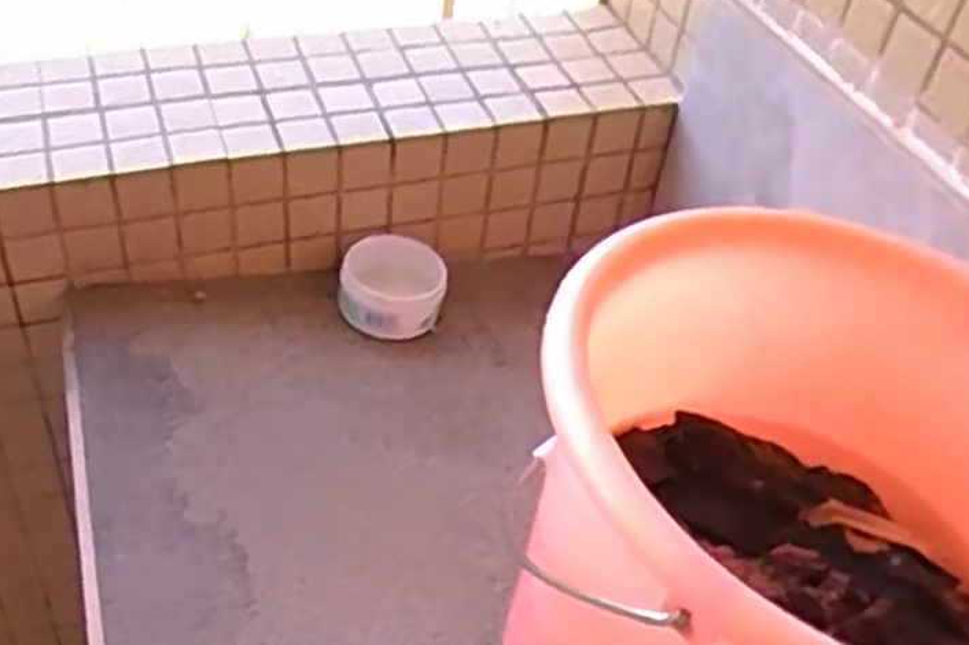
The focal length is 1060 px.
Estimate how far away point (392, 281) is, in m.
0.961
